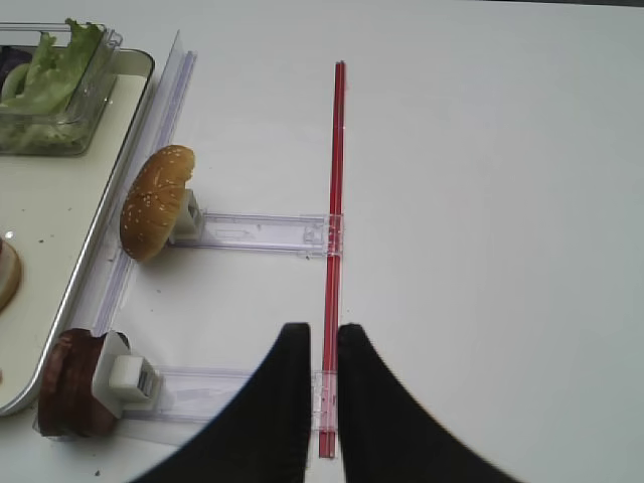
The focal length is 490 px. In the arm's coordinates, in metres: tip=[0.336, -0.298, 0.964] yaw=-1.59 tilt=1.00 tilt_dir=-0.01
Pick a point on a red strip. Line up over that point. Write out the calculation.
Red strip: pixel (329, 362)
Spot straight below the gripper: below the image
Error right in the image ≈ 0.003 m
Error up in the image ≈ 0.079 m
Image right, in the arm's axes = (cos(yaw), sin(yaw)) = (cos(-1.59), sin(-1.59)) = (-0.019, -1.000)
Image up, in the arm's axes = (-sin(yaw), cos(yaw)) = (1.000, -0.019)
Move = error right · image right + error up · image up = 0.003 · (-0.019, -1.000) + 0.079 · (1.000, -0.019) = (0.079, -0.005) m
New position = tip + move = (0.336, -0.298) + (0.079, -0.005) = (0.415, -0.303) m
Distance to move = √(0.079² + (-0.005)²) = 0.079 m
Lined up before moving (within 0.02 m)? 0.079 ≥ 0.02, so no
